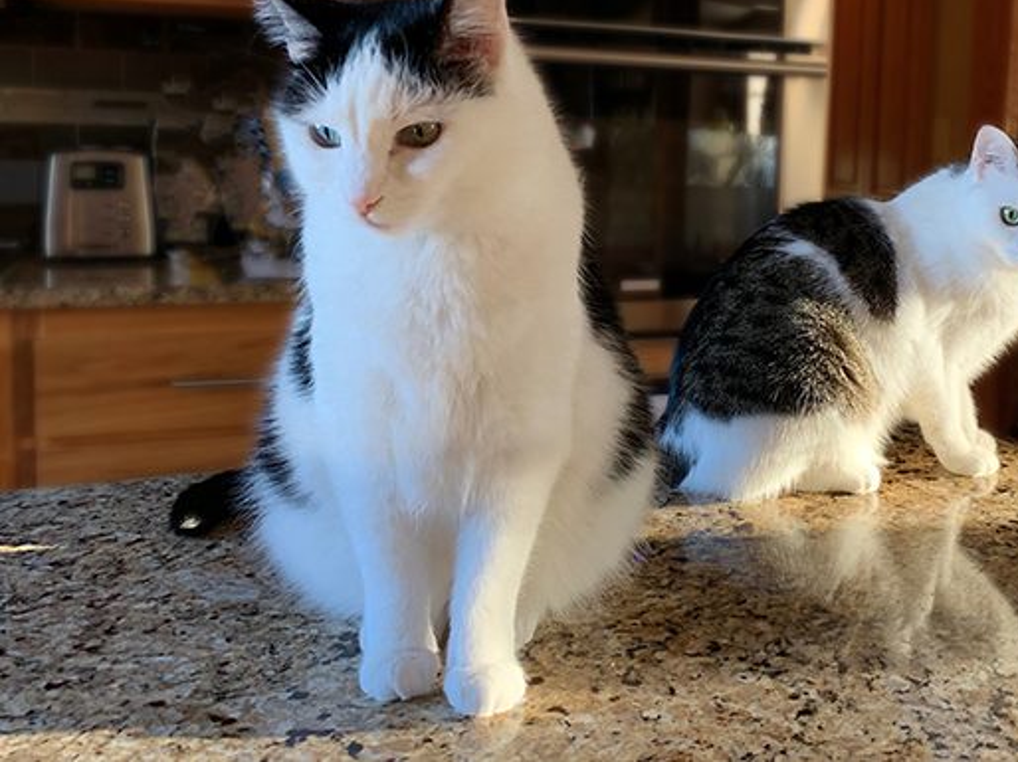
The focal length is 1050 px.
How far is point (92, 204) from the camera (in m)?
2.301
